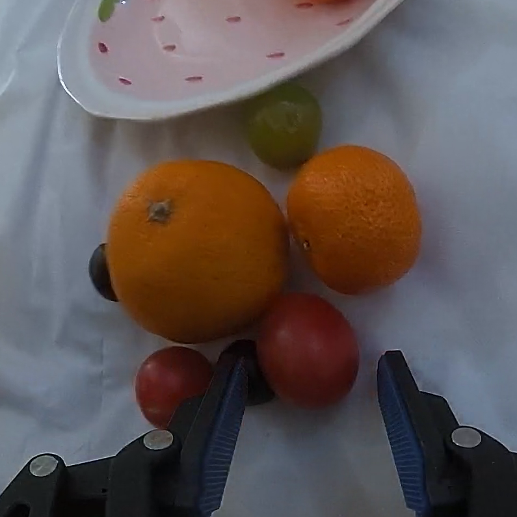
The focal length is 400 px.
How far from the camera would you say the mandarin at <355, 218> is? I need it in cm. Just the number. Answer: 10.7
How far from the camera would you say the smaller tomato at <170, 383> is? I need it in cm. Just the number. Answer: 12.4
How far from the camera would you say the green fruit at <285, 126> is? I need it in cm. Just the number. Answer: 13.6
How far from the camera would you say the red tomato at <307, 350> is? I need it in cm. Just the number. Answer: 11.2
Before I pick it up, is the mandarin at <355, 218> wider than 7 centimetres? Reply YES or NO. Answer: NO
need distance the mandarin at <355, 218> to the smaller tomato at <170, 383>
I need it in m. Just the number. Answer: 0.080
